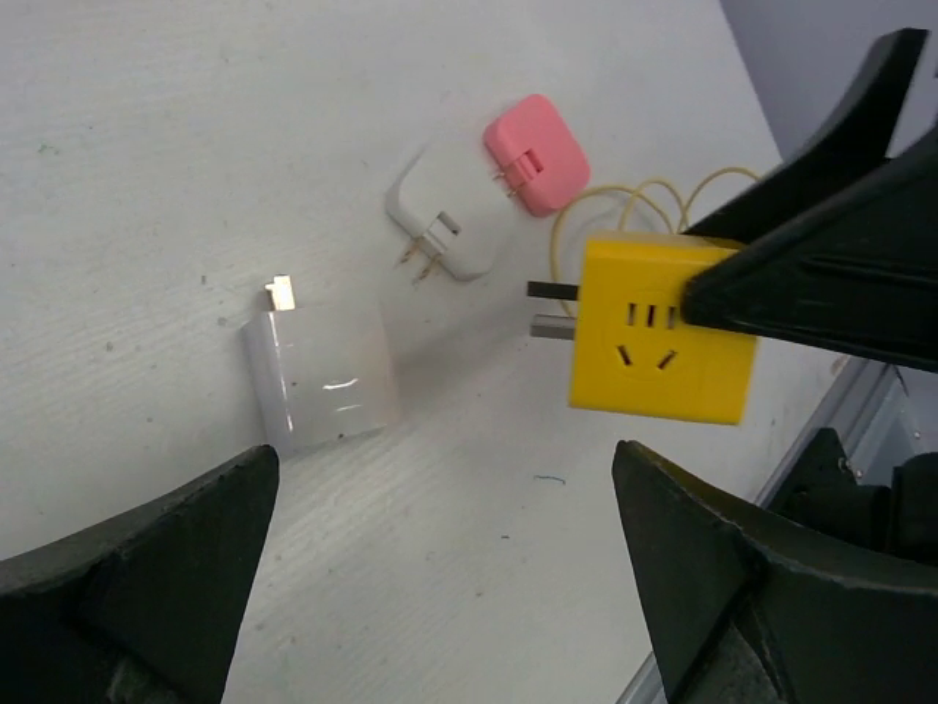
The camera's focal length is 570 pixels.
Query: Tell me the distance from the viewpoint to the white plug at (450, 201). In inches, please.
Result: 12 in.
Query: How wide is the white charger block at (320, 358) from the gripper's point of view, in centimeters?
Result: 6 cm.
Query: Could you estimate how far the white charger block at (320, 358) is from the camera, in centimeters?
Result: 23 cm.
